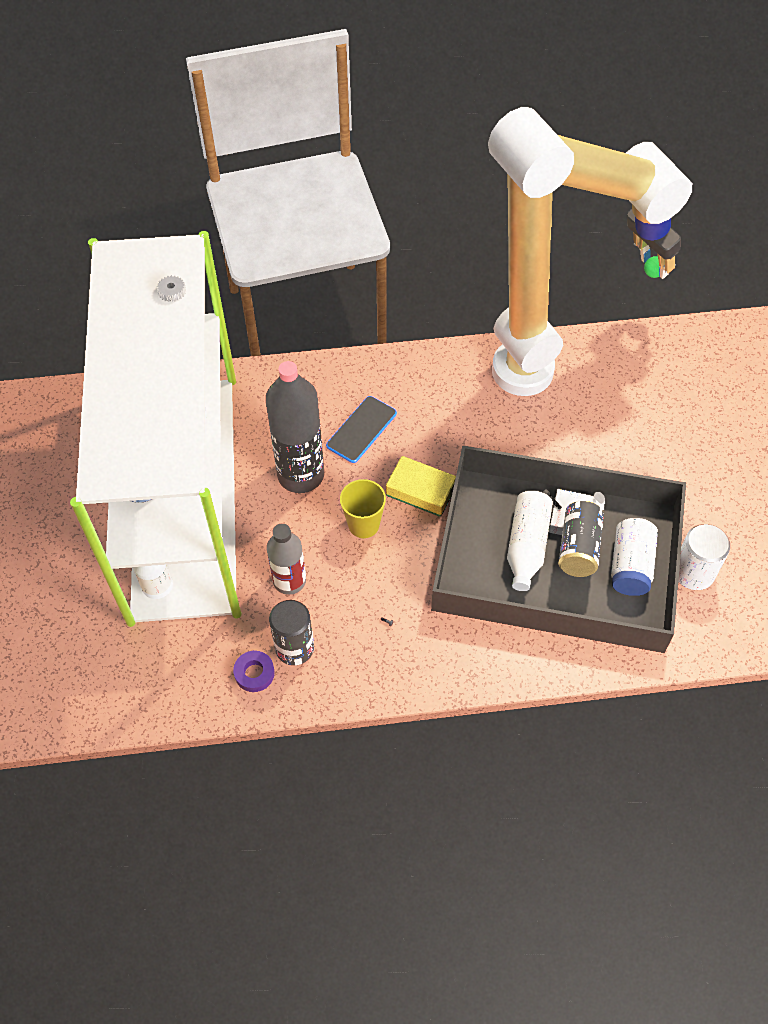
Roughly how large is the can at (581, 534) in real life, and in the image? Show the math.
Actual size ~ 13.5 cm
Edges: (577, 576), (585, 500)
Apparent size = sqrt((585 - 577)**2 + (576 - 500)**2) = 76 px
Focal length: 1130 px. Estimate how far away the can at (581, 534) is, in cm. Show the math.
Distance = focal length * actual size / apparent size = 1130 * 13.5 / 76 = 200.7 cm
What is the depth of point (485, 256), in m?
3.652
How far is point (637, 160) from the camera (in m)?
1.822
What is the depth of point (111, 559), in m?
1.773
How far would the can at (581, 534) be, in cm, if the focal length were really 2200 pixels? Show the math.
Distance = focal length * actual size / apparent size = 2200 * 13.5 / 76 = 390.8 cm
